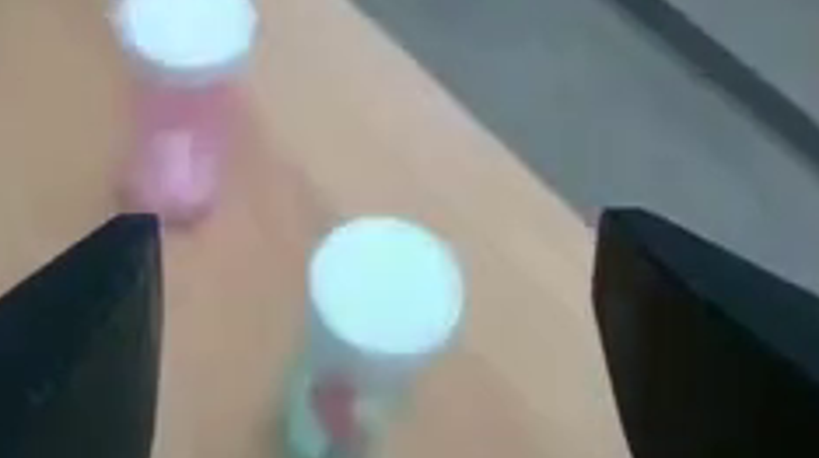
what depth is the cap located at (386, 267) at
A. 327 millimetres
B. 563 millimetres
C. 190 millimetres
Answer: C
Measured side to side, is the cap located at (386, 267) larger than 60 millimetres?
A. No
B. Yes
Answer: A
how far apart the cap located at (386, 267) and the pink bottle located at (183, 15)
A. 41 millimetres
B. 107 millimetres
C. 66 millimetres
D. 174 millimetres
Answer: C
